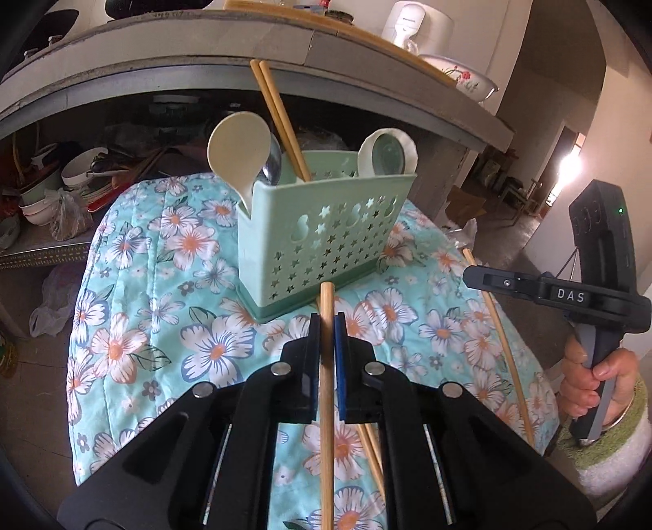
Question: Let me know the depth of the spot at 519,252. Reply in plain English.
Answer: It's roughly 205.5 centimeters from the lens.

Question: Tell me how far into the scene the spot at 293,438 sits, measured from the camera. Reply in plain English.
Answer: The spot at 293,438 sits about 16.2 centimeters away.

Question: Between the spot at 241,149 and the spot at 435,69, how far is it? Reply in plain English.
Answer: 41.1 centimeters

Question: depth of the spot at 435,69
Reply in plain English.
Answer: Somewhere near 33.7 centimeters.

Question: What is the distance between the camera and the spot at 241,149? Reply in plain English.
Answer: Around 18.7 centimeters.

